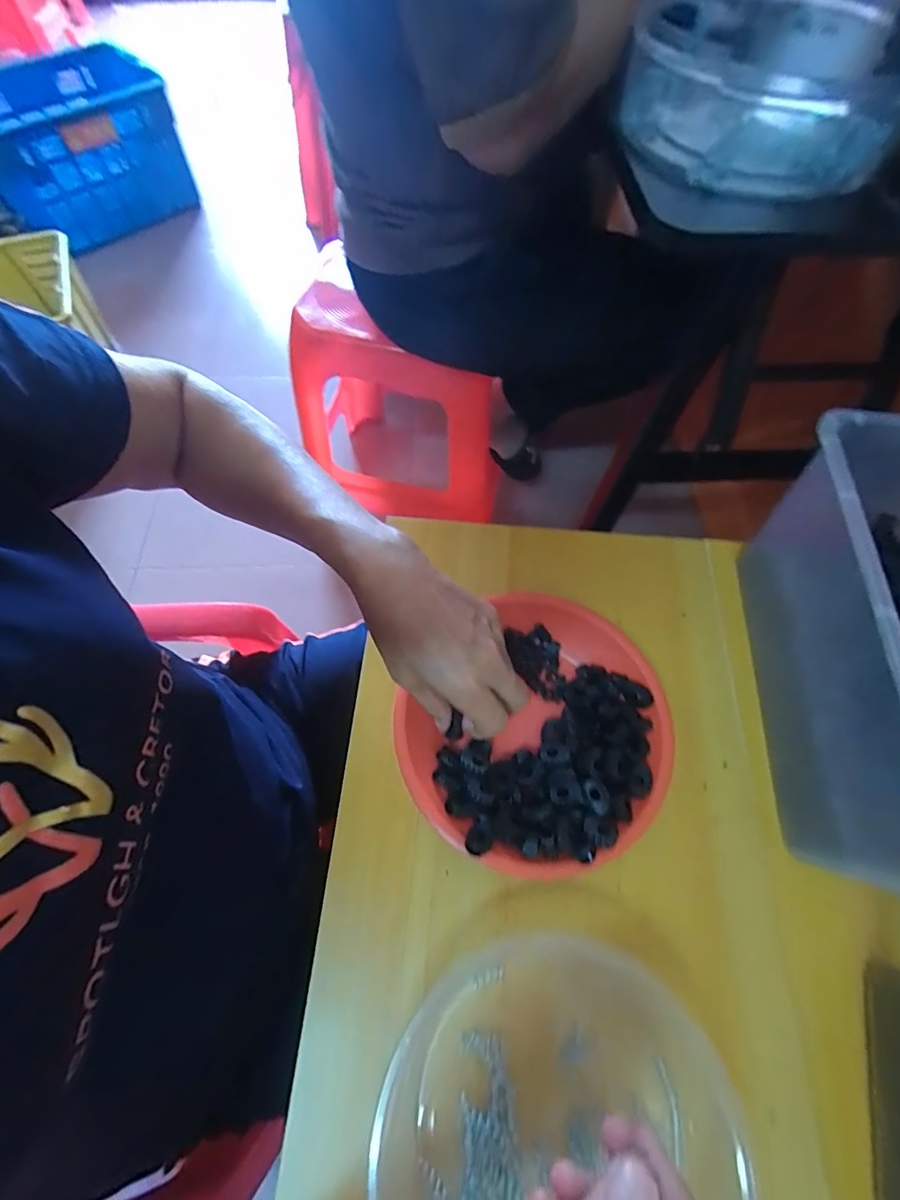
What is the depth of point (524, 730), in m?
0.325
